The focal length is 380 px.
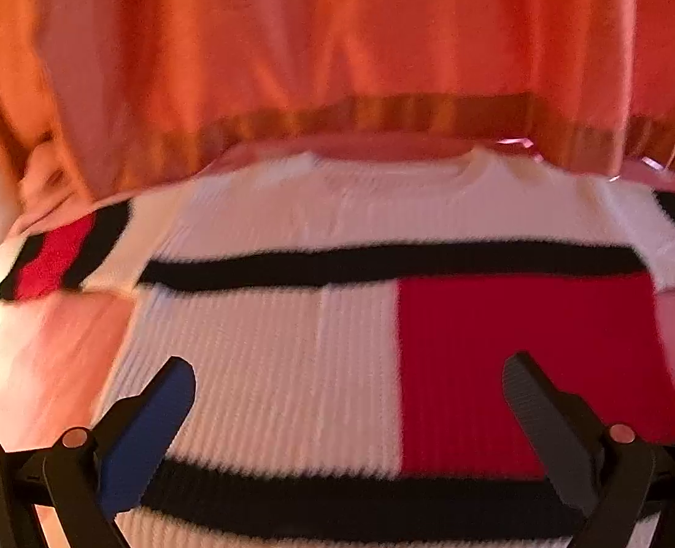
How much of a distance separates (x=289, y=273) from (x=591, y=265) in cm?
27.0

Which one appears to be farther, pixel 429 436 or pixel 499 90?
pixel 499 90

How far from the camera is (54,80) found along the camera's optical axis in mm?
281

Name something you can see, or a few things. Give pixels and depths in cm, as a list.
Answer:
- small knitted sweater (286, 369): 25.8 cm
- orange curtain (317, 1): 32.9 cm

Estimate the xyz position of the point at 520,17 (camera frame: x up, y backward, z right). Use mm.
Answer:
(284, -313, 203)

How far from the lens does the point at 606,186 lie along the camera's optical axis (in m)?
0.343

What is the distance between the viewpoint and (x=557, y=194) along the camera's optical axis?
0.350m

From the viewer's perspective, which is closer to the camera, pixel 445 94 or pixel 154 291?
pixel 154 291

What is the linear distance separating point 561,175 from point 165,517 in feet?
1.609

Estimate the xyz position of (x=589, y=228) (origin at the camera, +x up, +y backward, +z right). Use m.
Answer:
(0.041, -0.310, 0.247)

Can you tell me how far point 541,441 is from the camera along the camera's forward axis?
0.263ft

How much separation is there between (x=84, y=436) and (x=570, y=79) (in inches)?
18.08

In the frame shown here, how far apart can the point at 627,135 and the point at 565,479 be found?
518 millimetres

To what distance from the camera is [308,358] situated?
26.2 cm

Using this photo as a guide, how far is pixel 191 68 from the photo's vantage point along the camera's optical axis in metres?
0.372

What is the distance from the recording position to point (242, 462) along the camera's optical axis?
212 mm

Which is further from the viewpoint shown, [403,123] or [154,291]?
[403,123]

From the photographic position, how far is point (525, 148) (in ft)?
1.394
